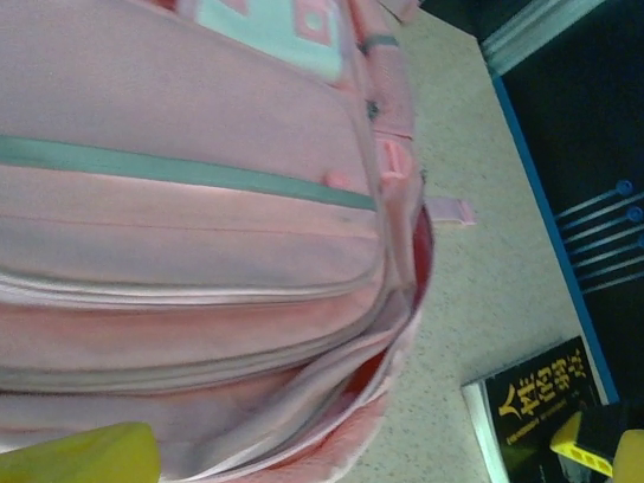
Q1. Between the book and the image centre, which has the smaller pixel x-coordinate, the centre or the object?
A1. The centre.

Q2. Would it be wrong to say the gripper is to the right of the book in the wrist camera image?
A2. Yes.

